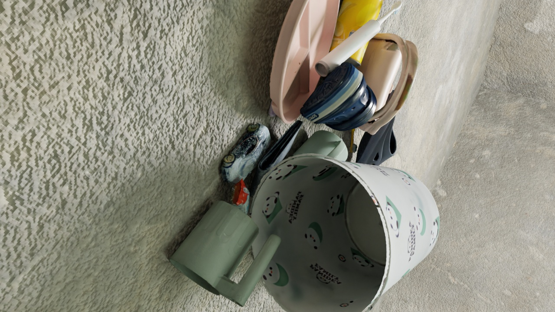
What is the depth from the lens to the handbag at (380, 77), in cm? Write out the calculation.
Edge pixels: (400, 36), (364, 132)
Real size across the view ≈ 18.9 cm
Apparent size = √((400 - 364)² + (132 - 36)²) = 103 px
Focal length ≈ 400 px
Depth = focal length × real size / apparent size = 400 × 18.9 / 103 = 73.4 cm
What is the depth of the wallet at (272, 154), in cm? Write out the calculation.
Edge pixels: (302, 122), (249, 188)
Real size across the view ≈ 13.7 cm
Apparent size = √((302 - 249)² + (188 - 122)²) = 85 px
Depth = focal length × real size / apparent size = 400 × 13.7 / 85 = 64.5 cm
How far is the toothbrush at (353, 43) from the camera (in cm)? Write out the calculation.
Edge pixels: (317, 73), (401, 4)
Real size across the view ≈ 18.0 cm
Apparent size = √((401 - 317)² + (73 - 4)²) = 109 px
Depth = focal length × real size / apparent size = 400 × 18.0 / 109 = 66.1 cm
